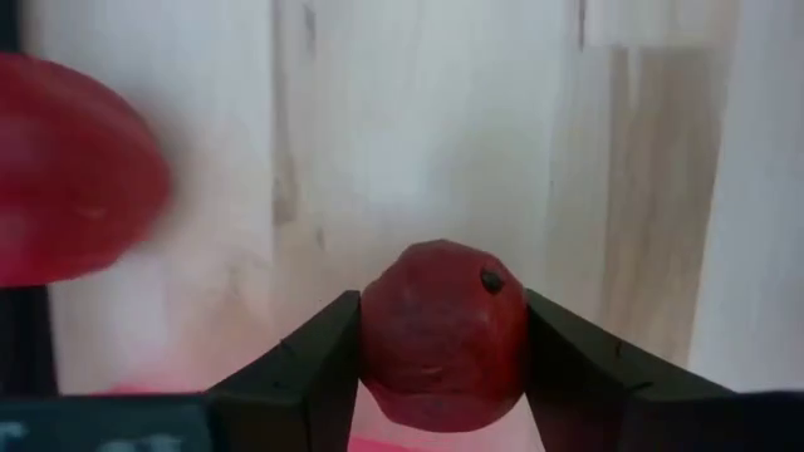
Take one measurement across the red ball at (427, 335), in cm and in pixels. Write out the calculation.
Actual span ≈ 3.6 cm
Endpoints: (362, 335), (526, 335)
Span in pixels = 526 − 362 = 164 px
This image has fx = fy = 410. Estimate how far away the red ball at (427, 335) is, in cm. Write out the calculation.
Distance = focal length × actual span / span in pixels = 410 × 3.6 / 164 = 9.0 cm
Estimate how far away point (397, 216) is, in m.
0.128
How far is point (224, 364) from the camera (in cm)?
14.8
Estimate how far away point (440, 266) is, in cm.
8.8
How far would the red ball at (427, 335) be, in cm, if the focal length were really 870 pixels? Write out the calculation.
Distance = focal length × actual span / span in pixels = 870 × 3.6 / 164 = 19.1 cm
